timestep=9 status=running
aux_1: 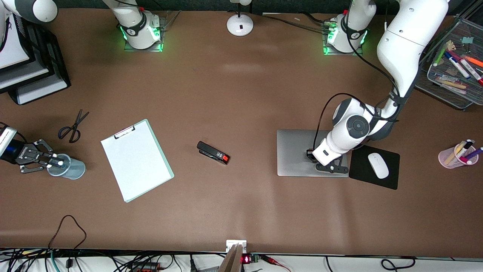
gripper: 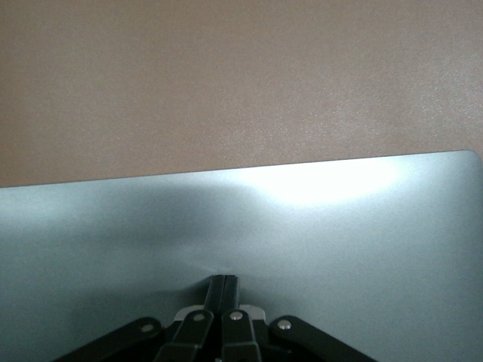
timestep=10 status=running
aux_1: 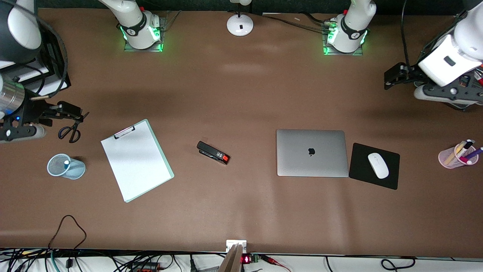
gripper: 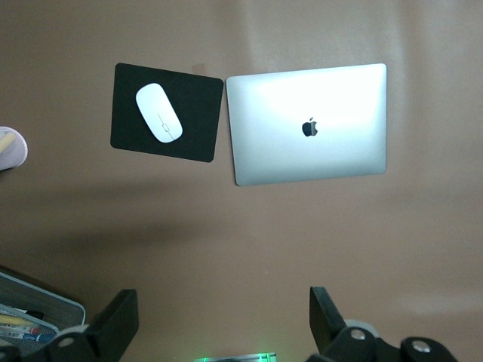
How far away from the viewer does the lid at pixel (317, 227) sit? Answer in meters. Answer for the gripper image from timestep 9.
0.164

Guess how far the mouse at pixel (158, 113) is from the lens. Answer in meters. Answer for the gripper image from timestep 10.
0.542

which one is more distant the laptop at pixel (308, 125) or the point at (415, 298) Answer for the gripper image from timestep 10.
point at (415, 298)

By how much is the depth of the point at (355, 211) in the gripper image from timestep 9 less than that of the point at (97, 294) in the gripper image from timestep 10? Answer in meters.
0.478

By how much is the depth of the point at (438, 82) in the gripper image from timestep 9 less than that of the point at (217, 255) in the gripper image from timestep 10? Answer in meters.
0.453

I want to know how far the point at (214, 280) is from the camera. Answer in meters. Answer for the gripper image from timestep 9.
0.155

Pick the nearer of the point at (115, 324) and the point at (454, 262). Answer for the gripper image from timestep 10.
point at (115, 324)

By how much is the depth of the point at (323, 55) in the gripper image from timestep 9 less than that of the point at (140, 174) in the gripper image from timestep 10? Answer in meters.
0.423

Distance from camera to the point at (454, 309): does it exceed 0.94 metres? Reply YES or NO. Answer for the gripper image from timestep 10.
NO

